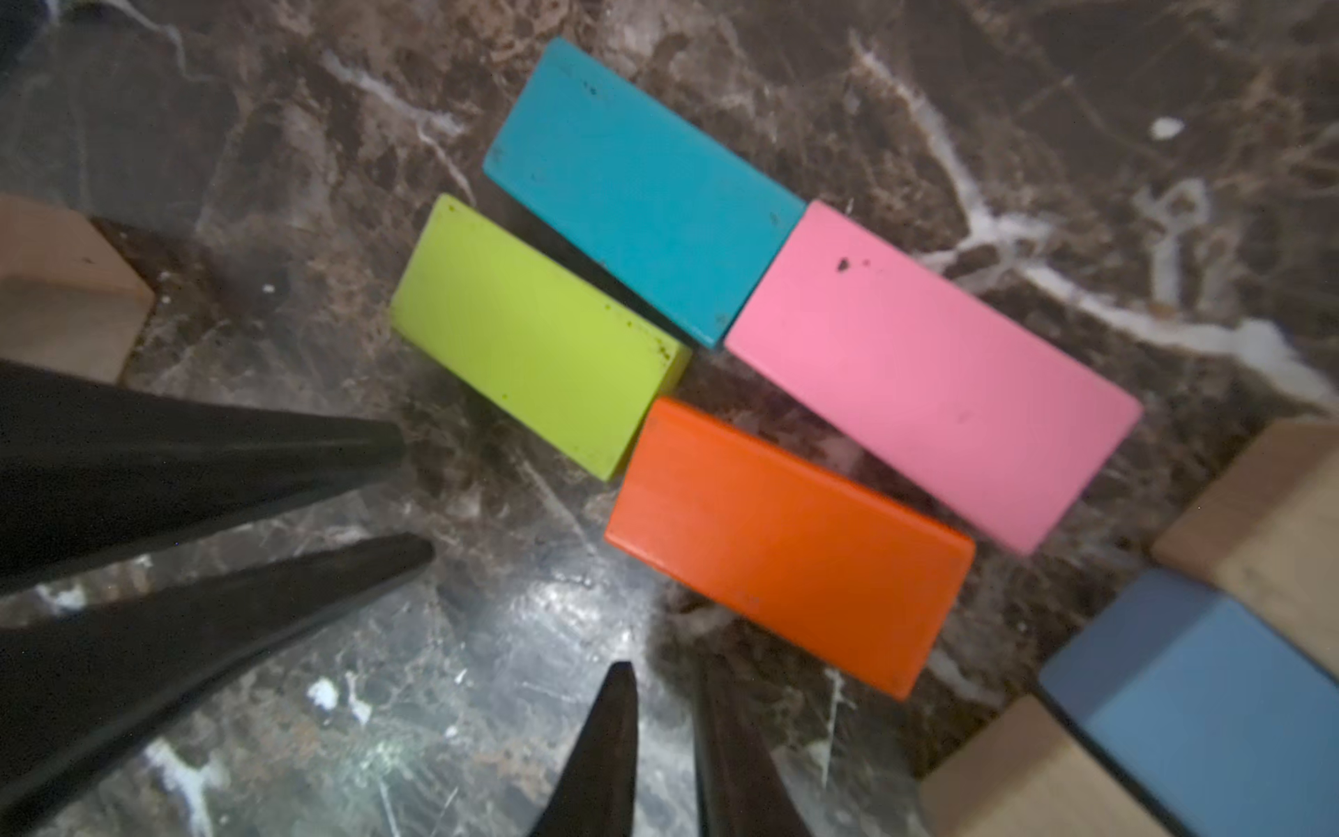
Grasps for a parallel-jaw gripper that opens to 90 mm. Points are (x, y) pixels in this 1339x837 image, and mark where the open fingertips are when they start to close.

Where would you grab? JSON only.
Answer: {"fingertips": [[584, 548], [828, 162]]}

